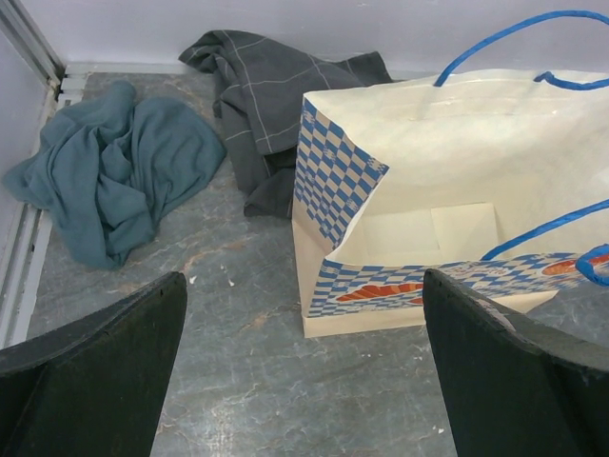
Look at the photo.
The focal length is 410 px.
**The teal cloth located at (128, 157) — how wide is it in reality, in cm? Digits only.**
22.2

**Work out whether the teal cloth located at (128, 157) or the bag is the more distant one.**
teal cloth

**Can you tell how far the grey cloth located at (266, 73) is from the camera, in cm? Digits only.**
55.3

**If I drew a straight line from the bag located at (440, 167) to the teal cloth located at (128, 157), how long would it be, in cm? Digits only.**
35.8

